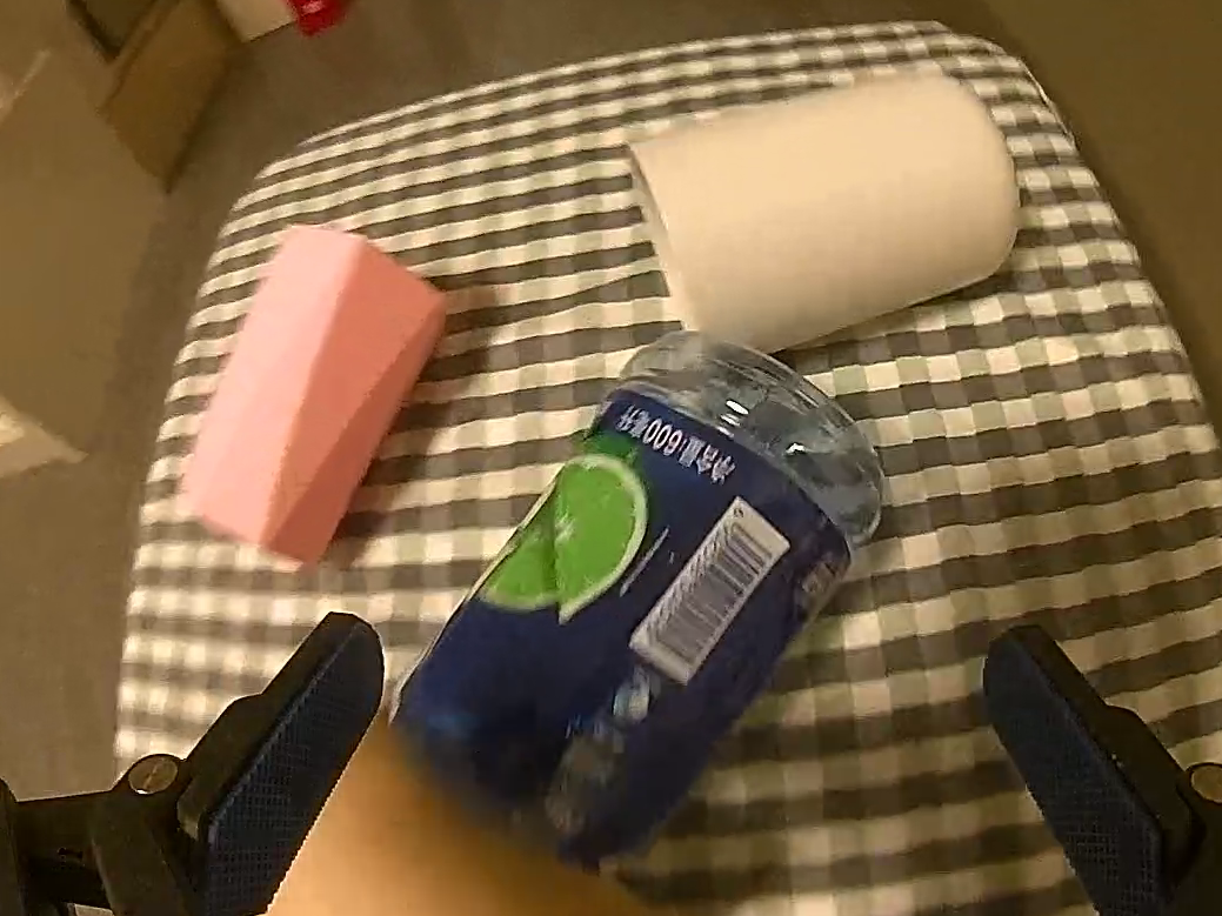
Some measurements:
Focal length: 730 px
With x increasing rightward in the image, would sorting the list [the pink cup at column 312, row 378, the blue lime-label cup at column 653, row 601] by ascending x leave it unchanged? yes
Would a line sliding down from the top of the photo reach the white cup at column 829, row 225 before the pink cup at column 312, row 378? yes
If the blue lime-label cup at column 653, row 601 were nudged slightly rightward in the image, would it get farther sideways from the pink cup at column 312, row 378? yes
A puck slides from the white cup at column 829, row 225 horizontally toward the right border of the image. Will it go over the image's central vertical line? no
